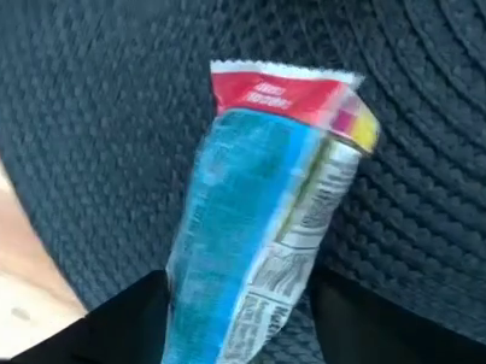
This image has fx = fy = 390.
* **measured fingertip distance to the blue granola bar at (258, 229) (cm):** 2.3
